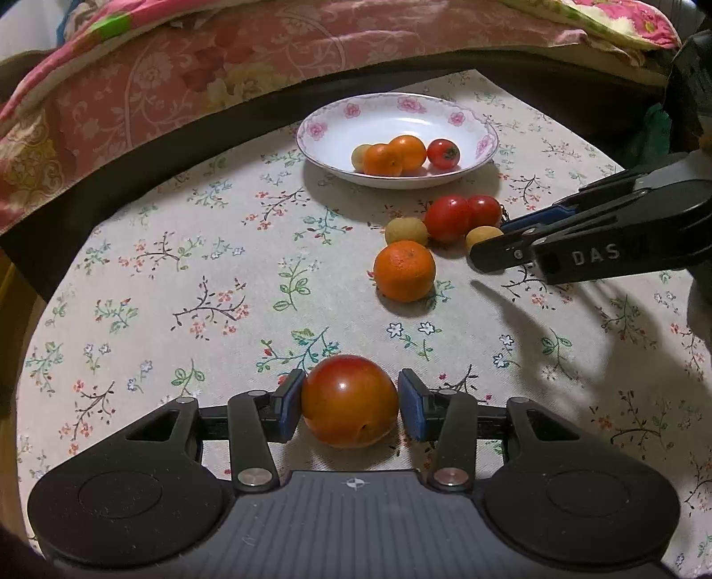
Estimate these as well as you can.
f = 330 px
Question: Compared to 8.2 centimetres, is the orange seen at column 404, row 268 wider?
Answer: no

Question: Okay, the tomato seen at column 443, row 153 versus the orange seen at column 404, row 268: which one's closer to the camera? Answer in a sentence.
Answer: In the comparison between the tomato seen at column 443, row 153 and the orange seen at column 404, row 268, the closer to the camera is the orange.

